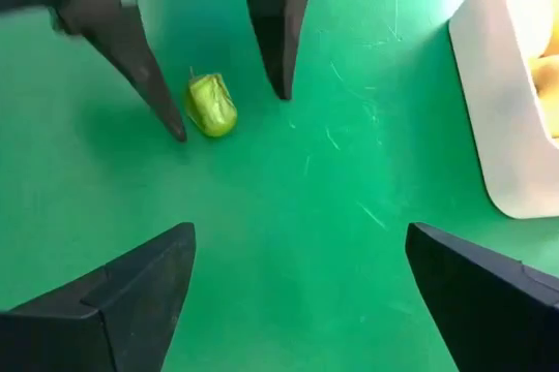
### Side offset from my fingertips to the pepper in inches?
left: 1.9

### Say the depth of the pepper. Use inches. Digits only.
7.5

### Does the hand have to go higher or lower in its camera image to point at the pepper?
up

